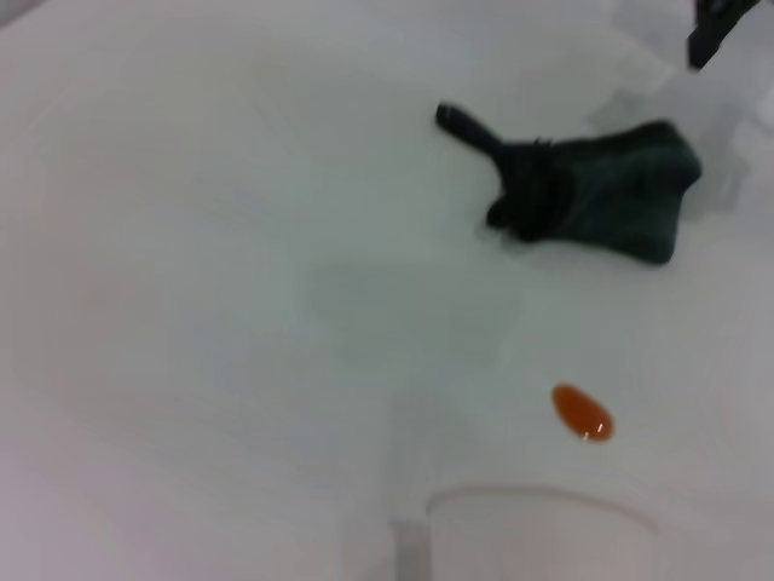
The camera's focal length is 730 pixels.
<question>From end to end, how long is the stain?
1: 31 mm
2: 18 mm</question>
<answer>1</answer>
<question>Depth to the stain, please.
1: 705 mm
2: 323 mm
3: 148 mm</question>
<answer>2</answer>
